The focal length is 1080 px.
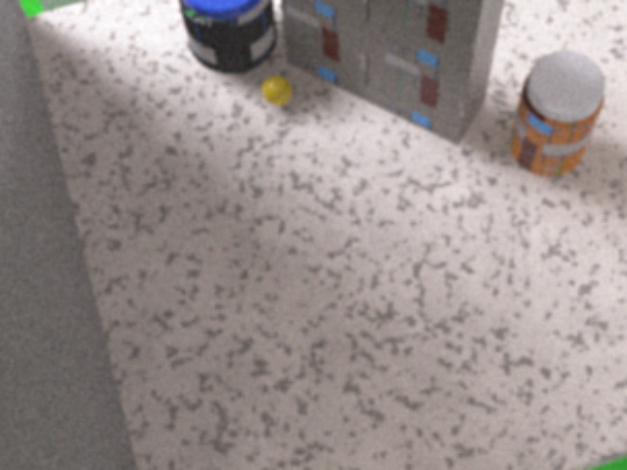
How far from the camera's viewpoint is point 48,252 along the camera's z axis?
77.7 cm

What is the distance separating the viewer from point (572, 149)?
95.8 cm

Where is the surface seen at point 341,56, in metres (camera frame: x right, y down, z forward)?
(0.026, -0.166, 1.004)

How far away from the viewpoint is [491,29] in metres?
0.906

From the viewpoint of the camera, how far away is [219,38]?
3.303ft

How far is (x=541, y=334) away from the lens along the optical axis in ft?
3.097

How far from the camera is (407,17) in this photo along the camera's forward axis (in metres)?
0.894

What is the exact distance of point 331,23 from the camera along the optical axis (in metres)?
0.966

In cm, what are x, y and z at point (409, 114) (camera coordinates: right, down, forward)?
(9.1, -11.5, 102.5)

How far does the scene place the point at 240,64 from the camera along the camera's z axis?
41.28 inches

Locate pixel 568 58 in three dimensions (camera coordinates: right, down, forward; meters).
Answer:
(0.220, -0.152, 0.927)

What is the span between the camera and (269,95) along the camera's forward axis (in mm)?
1031
